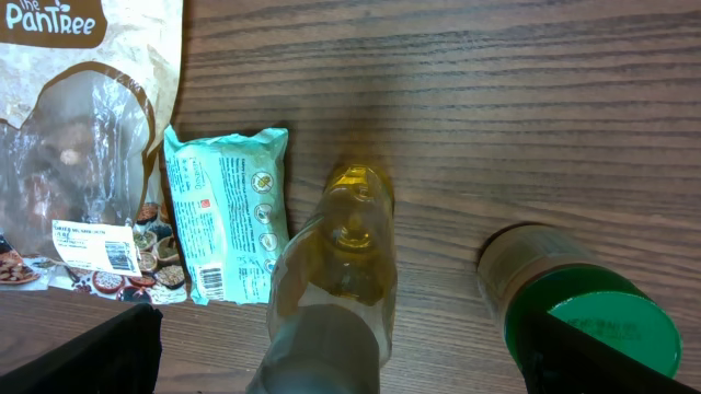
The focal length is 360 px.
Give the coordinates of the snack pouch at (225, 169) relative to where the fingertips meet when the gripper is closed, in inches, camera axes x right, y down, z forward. (-2.8, -2.0, 4.4)
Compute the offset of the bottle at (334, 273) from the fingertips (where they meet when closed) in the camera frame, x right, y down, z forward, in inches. (-0.1, -0.5, 0.4)
